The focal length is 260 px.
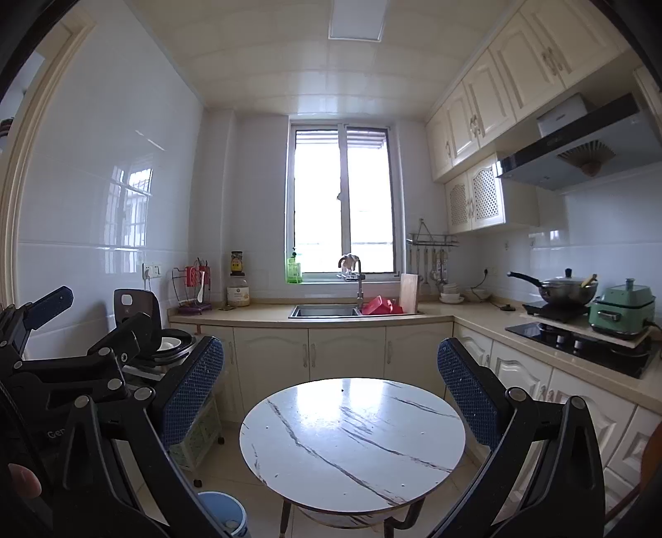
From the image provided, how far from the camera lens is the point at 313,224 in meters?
1.979

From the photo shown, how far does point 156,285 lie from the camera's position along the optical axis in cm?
119.5

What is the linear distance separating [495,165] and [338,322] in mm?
1272

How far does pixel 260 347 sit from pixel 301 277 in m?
0.717

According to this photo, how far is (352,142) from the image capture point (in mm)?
2026

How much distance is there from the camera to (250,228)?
6.015 ft

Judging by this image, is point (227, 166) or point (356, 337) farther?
point (227, 166)

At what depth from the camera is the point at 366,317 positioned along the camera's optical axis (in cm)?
140.2

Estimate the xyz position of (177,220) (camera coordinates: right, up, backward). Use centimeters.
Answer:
(-97.8, 30.1, -143.5)

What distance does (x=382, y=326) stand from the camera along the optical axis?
132.9 centimetres

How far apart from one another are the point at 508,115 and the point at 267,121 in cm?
178.9

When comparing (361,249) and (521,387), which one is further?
(361,249)

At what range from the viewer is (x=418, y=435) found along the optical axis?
0.475 meters

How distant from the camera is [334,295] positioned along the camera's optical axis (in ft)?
6.138

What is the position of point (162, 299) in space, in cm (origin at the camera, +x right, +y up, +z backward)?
(-95.4, -18.8, -124.3)

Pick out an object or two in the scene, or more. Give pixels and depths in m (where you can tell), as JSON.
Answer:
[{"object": "round marble table", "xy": [352, 443], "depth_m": 0.469}, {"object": "small blue bin", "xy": [224, 515]}, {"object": "beige countertop", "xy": [468, 321], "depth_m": 1.197}]

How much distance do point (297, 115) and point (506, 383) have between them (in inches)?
92.76

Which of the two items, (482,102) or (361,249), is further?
(361,249)
